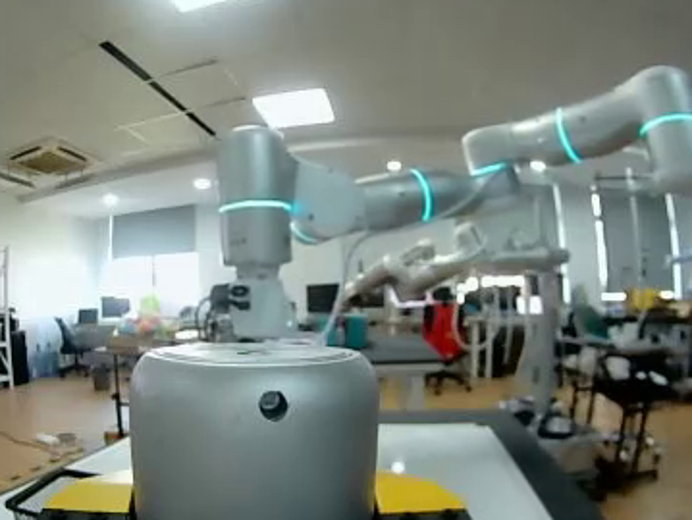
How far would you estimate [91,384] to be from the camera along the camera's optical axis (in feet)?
13.490

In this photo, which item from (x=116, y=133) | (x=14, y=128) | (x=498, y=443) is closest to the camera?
(x=498, y=443)

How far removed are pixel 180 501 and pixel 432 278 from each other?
5.465 feet

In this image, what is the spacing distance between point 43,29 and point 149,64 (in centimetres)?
81.5

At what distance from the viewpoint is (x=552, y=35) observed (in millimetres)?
2225

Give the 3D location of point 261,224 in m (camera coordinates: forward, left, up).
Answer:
(0.503, 0.105, 0.045)

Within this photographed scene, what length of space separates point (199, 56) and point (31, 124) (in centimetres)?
171.9

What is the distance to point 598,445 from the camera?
1.662 metres

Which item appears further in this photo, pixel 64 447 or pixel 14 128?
pixel 14 128

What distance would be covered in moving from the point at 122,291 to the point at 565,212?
591.0 centimetres

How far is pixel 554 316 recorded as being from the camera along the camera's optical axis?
2.069 meters

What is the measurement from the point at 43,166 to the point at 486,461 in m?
4.843

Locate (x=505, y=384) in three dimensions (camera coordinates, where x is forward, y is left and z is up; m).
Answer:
(4.087, -1.796, -1.286)

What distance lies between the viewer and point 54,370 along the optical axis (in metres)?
4.302

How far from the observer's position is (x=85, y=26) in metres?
1.753

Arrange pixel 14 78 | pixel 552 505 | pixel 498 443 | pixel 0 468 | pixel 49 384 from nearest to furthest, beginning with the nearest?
pixel 552 505, pixel 498 443, pixel 0 468, pixel 14 78, pixel 49 384

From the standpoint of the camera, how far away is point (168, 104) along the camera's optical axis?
2.963 metres

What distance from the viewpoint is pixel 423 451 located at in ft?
1.814

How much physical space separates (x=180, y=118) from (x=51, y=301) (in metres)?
3.301

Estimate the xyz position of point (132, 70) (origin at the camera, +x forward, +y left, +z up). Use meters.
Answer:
(2.345, 1.404, 1.377)

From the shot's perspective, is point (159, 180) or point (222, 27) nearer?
point (222, 27)

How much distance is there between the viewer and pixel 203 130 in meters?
3.582

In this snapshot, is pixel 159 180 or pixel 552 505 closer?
pixel 552 505
